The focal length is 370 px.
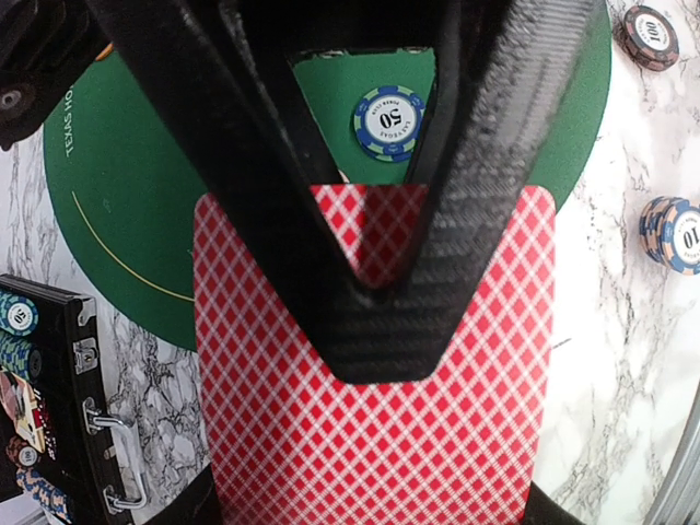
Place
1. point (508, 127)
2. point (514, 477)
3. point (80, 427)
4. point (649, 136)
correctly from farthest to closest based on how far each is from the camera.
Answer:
point (80, 427)
point (649, 136)
point (514, 477)
point (508, 127)

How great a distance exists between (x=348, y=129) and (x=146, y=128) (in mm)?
155

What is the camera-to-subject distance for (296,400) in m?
0.058

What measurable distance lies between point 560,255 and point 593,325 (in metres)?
0.046

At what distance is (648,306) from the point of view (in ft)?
0.555

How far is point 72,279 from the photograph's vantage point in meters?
0.260

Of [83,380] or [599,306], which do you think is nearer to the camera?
[599,306]

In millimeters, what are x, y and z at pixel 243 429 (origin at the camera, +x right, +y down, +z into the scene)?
(-20, 29, 60)

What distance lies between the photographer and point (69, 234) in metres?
0.255

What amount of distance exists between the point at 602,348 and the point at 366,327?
195 millimetres

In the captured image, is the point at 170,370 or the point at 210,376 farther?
the point at 170,370

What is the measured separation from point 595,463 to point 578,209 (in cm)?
16.2

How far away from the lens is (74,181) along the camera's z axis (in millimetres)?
249

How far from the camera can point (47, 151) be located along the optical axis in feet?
0.846

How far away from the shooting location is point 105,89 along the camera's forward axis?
9.24 inches

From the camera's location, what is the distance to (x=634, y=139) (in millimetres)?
162

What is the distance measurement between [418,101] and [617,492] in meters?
0.285

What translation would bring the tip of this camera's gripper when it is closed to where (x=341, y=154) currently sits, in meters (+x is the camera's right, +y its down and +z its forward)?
(-0.009, -0.117, 0.105)

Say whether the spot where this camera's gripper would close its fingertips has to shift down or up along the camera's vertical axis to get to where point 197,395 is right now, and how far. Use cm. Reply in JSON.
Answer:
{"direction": "down", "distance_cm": 3.6}

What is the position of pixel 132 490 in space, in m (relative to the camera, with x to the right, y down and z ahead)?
(-0.219, 0.215, 0.271)

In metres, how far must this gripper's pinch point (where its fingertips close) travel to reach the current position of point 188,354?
0.185

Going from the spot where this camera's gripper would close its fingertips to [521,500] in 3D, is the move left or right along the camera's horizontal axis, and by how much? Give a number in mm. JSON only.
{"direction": "right", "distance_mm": 30}

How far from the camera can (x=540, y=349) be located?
0.175 feet

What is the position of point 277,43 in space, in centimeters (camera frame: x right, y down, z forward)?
(-1.7, -4.8, 6.6)

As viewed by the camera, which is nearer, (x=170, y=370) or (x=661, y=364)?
(x=661, y=364)

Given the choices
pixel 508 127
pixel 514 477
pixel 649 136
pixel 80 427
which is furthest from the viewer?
pixel 80 427

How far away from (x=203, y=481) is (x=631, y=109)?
0.257m
